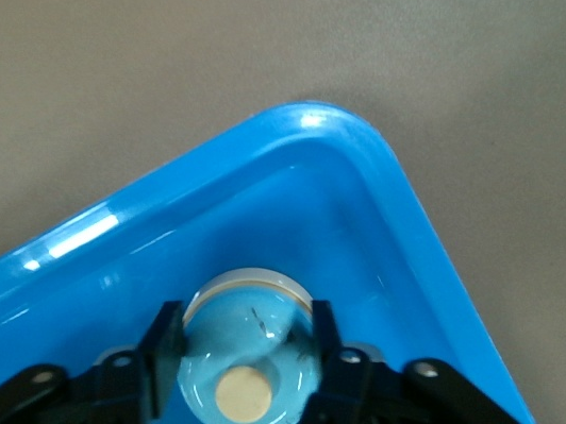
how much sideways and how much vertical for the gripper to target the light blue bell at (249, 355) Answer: Right 0.2 cm and down 0.4 cm
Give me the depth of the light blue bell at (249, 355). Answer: Around 14.6 cm
